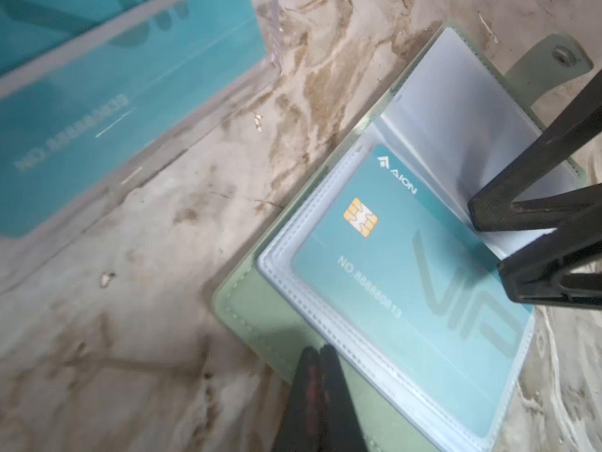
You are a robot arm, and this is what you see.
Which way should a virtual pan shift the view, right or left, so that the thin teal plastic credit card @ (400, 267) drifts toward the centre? right
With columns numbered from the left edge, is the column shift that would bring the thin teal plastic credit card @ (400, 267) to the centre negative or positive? negative
